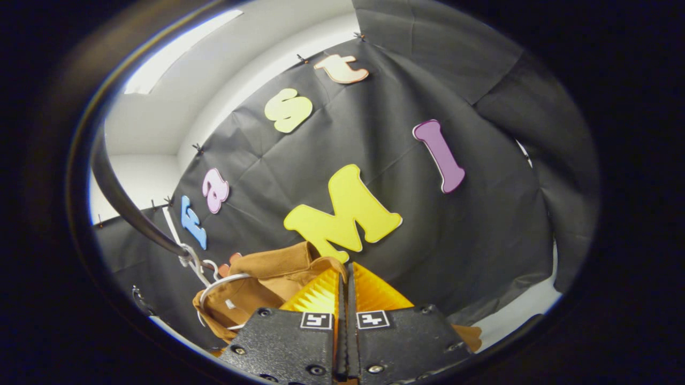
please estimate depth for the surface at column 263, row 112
about 63.9 centimeters
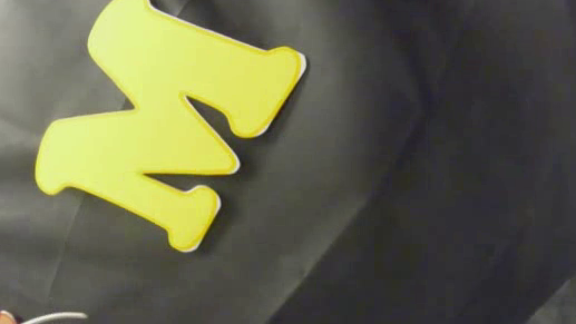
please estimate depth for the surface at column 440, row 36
about 48.5 centimeters
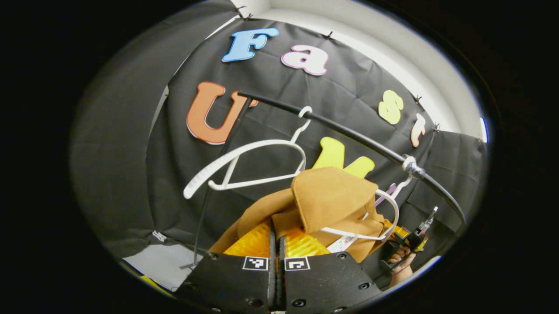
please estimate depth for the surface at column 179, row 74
about 42.1 centimeters
